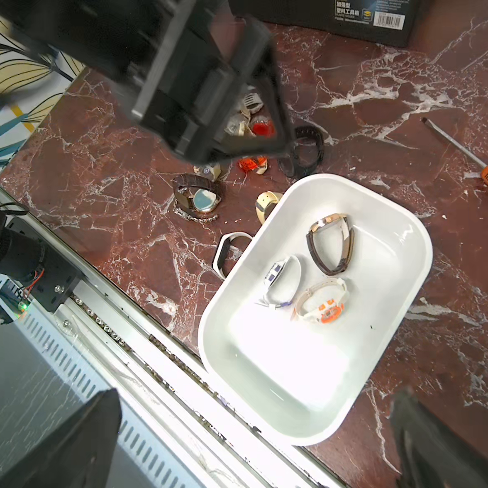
Query: Should the brown-strapped watch at (338, 218) go down or up in the frame in order to reach the white rubber-strapped watch at (327, 310)?
Result: down
Query: Gripper needs to line up with the brown-strapped watch at (338, 218). Right or left?
Result: right
Query: Looking at the picture, are the fingertips to the right or to the left of the white rubber-strapped watch at (327, 310)?
Result: left
Query: Would the fingertips undershoot the white rubber-strapped watch at (327, 310) if the gripper advanced 130mm?
Result: yep
Query: Does the gripper overshoot the brown-strapped watch at (338, 218) with its fingertips when it advances 400mm in its pointing direction?
Result: yep
